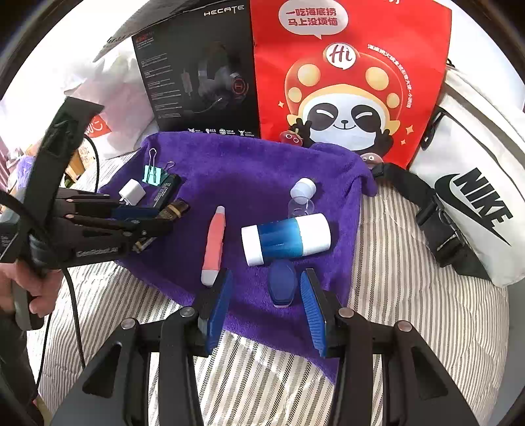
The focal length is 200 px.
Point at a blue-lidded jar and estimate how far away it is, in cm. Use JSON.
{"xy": [282, 285], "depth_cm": 14.3}
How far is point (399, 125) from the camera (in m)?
0.193
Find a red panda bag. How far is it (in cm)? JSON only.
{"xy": [344, 81], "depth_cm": 17.6}
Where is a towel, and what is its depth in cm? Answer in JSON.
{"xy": [246, 170], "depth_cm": 26.1}
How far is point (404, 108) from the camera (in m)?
0.172
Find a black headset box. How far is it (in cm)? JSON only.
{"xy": [197, 75], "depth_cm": 22.4}
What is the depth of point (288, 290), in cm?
14.0
